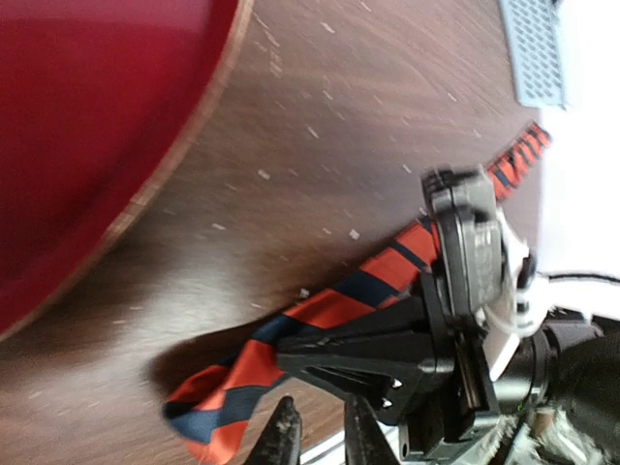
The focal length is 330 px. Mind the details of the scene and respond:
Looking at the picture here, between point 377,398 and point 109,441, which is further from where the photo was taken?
point 377,398

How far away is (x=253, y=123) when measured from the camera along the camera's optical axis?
0.150m

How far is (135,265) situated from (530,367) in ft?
0.650

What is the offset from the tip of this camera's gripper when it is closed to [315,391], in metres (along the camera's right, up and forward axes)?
(-0.004, -0.048, 0.109)

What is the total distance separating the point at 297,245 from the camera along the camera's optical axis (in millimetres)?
179

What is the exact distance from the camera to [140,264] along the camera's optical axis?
12.4 cm

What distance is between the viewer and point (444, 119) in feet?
0.870

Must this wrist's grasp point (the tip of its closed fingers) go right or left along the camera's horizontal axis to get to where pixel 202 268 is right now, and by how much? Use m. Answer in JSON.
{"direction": "left", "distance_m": 0.055}

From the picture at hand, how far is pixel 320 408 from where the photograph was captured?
0.268 ft

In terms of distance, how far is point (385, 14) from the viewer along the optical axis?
19.9 centimetres

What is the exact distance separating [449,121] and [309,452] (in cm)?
28.9

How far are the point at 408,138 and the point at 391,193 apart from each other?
0.155ft

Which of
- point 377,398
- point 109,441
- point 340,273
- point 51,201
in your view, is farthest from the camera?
point 340,273

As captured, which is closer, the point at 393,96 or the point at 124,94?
the point at 124,94

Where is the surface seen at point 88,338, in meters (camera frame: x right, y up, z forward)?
(-0.098, -0.041, 0.111)

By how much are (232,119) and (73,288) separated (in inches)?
4.07

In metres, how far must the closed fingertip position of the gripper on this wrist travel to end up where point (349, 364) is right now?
0.055

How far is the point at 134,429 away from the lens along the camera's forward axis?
126mm

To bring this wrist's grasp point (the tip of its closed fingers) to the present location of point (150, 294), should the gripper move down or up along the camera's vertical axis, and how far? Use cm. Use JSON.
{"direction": "up", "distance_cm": 2.9}

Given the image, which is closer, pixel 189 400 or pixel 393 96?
pixel 189 400

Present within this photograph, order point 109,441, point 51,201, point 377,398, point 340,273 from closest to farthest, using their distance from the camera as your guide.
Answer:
1. point 51,201
2. point 109,441
3. point 377,398
4. point 340,273

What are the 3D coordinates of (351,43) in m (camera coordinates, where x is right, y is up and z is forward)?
(0.021, 0.128, 0.183)

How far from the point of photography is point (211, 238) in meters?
0.145

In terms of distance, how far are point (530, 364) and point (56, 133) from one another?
0.791 feet

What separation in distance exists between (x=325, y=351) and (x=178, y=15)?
0.172 m

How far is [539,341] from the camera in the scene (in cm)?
14.6

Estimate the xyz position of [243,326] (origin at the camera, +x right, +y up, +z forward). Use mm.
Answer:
(-39, -44, 163)
